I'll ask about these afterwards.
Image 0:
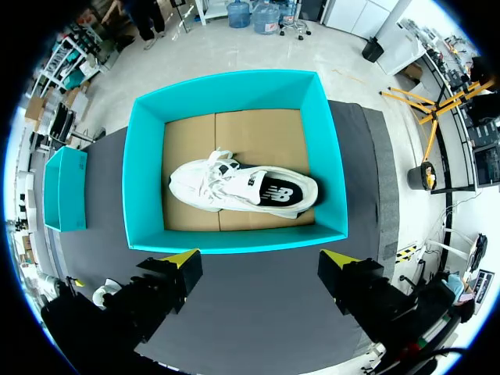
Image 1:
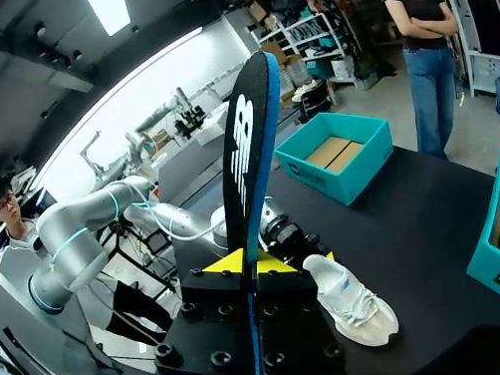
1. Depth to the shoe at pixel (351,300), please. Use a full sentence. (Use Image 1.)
The scene depth at the shoe at pixel (351,300) is 34.0 cm.
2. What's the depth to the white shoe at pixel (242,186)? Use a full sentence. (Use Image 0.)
The distance from the camera to the white shoe at pixel (242,186) is 24.8 cm.
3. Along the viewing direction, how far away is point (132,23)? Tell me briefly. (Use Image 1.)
Along the camera's viewing axis, point (132,23) is 276.7 cm out.
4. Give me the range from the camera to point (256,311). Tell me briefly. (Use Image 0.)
Point (256,311) lies at roughly 34.4 cm from the camera.
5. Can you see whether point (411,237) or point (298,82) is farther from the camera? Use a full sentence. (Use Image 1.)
Measured from the camera, the farther of point (411,237) and point (298,82) is point (298,82).
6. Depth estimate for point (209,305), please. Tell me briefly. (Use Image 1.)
Along the camera's viewing axis, point (209,305) is 7.5 cm out.
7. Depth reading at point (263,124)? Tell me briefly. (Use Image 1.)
Judging by eye, point (263,124) is 8.2 cm from the camera.
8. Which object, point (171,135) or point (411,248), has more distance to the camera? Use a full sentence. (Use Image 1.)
Seen from the camera, of point (171,135) and point (411,248) the further one is point (171,135).
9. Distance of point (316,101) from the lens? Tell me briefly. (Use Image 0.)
Point (316,101) has a depth from the camera of 26.2 cm.
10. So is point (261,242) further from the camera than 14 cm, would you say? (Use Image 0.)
yes
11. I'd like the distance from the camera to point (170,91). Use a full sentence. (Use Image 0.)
The distance between the camera and point (170,91) comes out to 23.9 cm.
